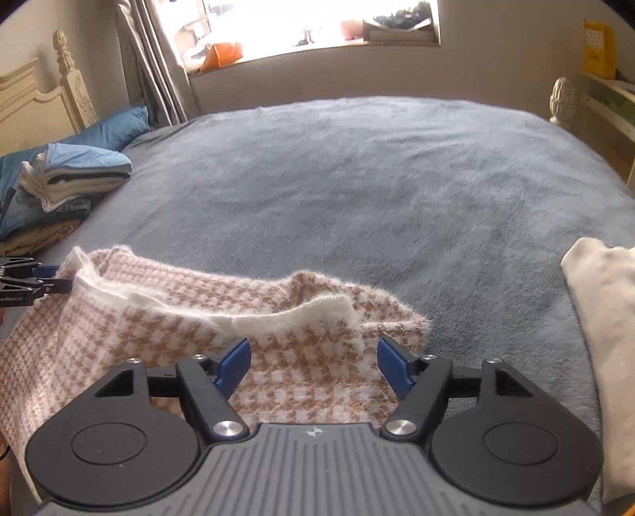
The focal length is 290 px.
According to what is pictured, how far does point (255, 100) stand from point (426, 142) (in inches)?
52.43

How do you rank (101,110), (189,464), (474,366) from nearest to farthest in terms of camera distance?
(189,464), (474,366), (101,110)

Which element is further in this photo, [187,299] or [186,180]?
[186,180]

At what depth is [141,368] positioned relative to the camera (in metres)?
0.074

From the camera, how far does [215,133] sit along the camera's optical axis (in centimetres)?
70.5

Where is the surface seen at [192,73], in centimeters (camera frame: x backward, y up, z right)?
(-144.5, 124.6, -77.4)

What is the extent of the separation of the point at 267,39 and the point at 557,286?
2372 mm

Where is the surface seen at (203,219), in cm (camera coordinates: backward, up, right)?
(-39.5, 7.3, -15.8)

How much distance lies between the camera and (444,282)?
0.823 feet

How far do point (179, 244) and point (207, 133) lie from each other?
51.8 cm

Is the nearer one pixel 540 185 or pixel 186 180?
pixel 540 185

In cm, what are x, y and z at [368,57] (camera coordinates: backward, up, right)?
(-114.1, 102.8, 25.6)

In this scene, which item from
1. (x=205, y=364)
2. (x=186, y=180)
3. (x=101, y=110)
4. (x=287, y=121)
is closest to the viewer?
(x=205, y=364)

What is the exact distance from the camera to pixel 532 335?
195 mm

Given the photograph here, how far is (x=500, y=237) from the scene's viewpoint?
10.99 inches

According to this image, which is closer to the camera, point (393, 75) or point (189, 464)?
point (189, 464)

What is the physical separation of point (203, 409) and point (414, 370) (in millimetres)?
66

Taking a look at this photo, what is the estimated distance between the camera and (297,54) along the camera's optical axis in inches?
47.79

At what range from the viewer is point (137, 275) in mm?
273

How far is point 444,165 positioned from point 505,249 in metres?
0.189

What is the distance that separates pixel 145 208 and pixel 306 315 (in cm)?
43.7

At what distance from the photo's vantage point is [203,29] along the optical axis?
66.00 inches

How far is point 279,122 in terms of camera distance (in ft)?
2.167
